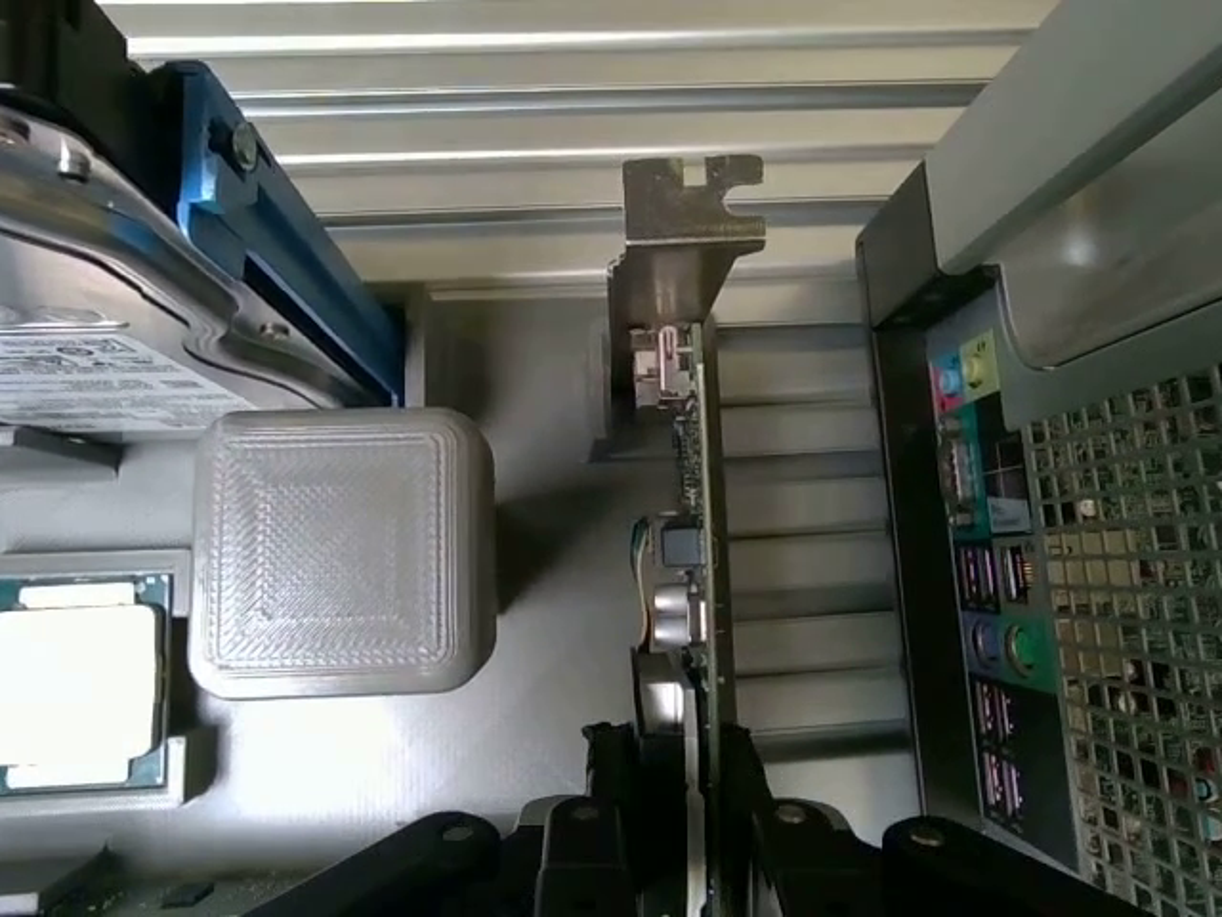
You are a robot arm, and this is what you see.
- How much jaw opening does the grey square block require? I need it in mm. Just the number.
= 29
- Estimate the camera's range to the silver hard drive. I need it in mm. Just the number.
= 110
